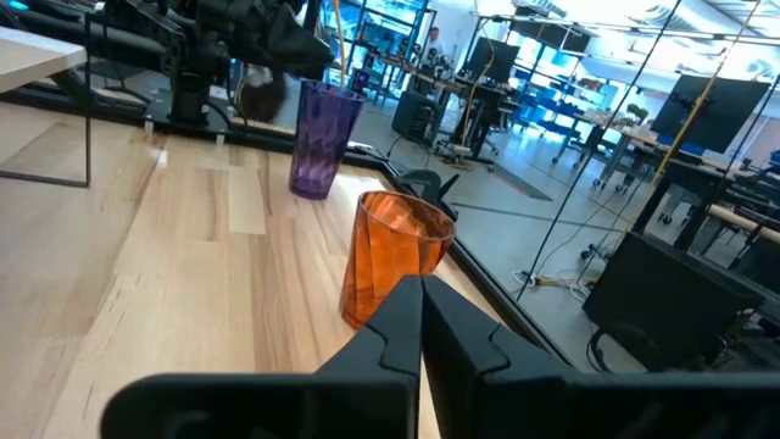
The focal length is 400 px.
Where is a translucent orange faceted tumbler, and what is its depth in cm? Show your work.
Location: (396, 260)
Edge pixels: (349, 256), (433, 271)
Apparent size = √((433 - 349)² + (271 - 256)²) = 85 px
Physical size ≈ 7.4 cm
Distance = focal length · physical size / apparent size = 400 · 7.4 / 85 = 34.8 cm
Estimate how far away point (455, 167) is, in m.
4.37
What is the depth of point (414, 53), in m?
4.57
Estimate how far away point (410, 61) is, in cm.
455.7
